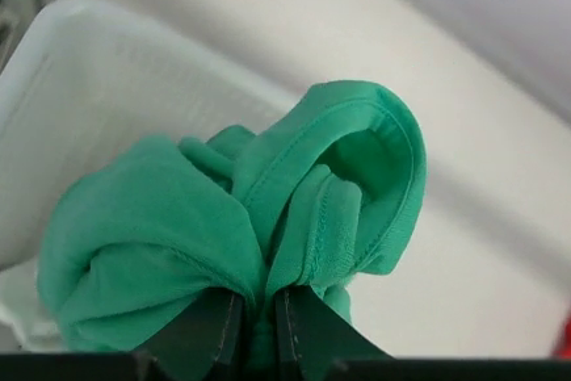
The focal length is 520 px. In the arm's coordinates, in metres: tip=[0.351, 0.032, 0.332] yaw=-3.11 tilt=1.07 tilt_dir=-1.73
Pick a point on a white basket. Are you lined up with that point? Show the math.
White basket: pixel (97, 78)
Where the gripper would land if lowered vertically: (262, 260)
Gap right in the picture: about -0.050 m
Gap up in the picture: about 0.157 m
Picture right, in the arm's axes = (cos(yaw), sin(yaw)) = (cos(-3.11), sin(-3.11)) = (-1.000, -0.032)
Picture up, in the arm's axes = (-sin(yaw), cos(yaw)) = (0.032, -1.000)
Move = gap right * picture right + gap up * picture up = -0.050 * (-1.000, -0.032) + 0.157 * (0.032, -1.000) = (0.055, -0.155) m
Target = tip + move = (0.351, 0.032) + (0.055, -0.155) = (0.406, -0.123) m
Length of the move = sqrt(0.055^2 + (-0.155)^2) = 0.164 m
Lined up (within 0.02 m)? 0.164 >= 0.02, so no
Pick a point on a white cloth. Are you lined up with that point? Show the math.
White cloth: pixel (4, 294)
Where the gripper would land if lowered vertically: (262, 260)
Gap right in the picture: about -0.105 m
Gap up in the picture: about -0.018 m
Picture right, in the arm's axes = (cos(yaw), sin(yaw)) = (cos(-3.11), sin(-3.11)) = (-1.000, -0.032)
Picture up, in the arm's axes = (-sin(yaw), cos(yaw)) = (0.032, -1.000)
Move = gap right * picture right + gap up * picture up = -0.105 * (-1.000, -0.032) + (-0.018) * (0.032, -1.000) = (0.104, 0.021) m
Target = tip + move = (0.351, 0.032) + (0.104, 0.021) = (0.455, 0.053) m
Length of the move = sqrt(0.104^2 + 0.021^2) = 0.106 m
Lined up (within 0.02 m)? 0.106 >= 0.02, so no
